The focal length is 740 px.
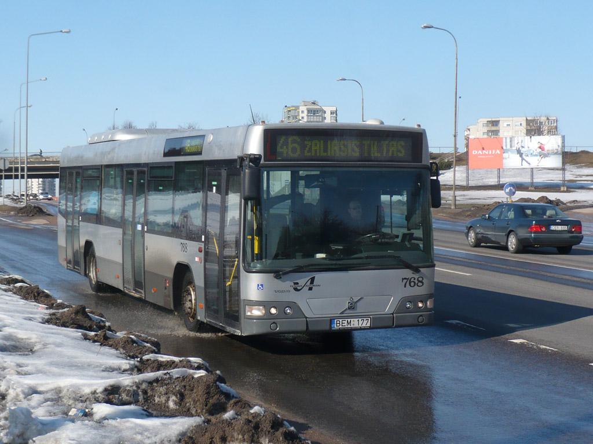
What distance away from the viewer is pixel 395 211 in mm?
8398

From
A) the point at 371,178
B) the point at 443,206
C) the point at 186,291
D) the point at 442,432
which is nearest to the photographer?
the point at 442,432

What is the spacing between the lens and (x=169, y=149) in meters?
10.7

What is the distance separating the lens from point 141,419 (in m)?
5.26

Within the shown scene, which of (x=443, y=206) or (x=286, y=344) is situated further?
(x=443, y=206)

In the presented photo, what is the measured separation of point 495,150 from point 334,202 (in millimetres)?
64481

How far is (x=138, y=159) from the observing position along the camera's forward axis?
11750 millimetres

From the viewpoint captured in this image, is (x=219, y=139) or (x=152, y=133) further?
(x=152, y=133)

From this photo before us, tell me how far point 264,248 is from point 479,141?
65.1 metres

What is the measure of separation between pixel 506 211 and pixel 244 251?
17.1 meters

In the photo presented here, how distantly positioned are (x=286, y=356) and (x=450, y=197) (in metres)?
57.2

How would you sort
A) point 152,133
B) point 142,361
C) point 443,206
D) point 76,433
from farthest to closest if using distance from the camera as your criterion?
point 443,206, point 152,133, point 142,361, point 76,433

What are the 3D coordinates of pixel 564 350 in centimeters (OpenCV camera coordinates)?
(321, 154, 885)

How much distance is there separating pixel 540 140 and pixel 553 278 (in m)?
54.4

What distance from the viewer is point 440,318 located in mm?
11070

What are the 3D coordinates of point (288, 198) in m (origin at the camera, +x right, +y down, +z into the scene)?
(-0.09, -0.26, 8.11)

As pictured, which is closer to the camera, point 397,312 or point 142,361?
point 142,361

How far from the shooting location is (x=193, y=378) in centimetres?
607

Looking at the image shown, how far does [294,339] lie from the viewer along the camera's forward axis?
31.9 ft

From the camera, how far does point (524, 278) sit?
52.3 feet

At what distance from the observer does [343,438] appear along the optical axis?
18.5ft

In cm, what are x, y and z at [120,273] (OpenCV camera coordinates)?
(-296, 87, 1242)

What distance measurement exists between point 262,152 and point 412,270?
2189 millimetres
